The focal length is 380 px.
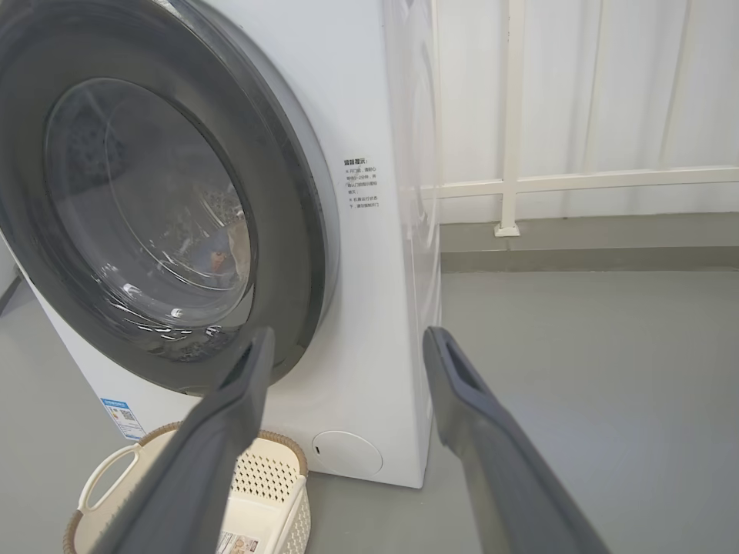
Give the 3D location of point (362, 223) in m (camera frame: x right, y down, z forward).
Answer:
(-0.007, -0.050, 0.352)

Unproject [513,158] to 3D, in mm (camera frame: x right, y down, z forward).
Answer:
(320, -265, 875)

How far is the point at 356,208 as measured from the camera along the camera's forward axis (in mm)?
346

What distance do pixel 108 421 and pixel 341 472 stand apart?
1.726 ft

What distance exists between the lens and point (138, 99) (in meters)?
0.353

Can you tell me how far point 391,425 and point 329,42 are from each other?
1.331 feet

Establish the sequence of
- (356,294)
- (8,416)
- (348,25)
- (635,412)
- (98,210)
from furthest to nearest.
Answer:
(8,416)
(635,412)
(98,210)
(356,294)
(348,25)

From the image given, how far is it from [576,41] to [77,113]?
89.7cm

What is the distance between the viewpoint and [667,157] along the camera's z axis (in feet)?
2.873

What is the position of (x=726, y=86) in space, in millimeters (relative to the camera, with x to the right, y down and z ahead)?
(741, -396, 810)

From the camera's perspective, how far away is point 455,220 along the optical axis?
1.018 metres

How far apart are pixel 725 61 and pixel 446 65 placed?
1.838 ft

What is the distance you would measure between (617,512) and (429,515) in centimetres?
22.7

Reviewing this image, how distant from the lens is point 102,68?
31.8 cm

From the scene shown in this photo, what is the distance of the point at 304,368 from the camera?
0.460 m

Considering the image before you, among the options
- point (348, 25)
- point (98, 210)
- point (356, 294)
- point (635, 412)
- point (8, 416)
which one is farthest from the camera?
point (8, 416)

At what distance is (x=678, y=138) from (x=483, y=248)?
475mm

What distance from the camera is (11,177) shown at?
1.310 ft

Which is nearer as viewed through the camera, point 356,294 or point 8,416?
point 356,294

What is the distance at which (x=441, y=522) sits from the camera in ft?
1.615

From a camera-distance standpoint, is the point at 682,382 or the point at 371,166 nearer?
the point at 371,166

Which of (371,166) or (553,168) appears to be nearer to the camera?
(371,166)

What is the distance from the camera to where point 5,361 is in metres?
0.962
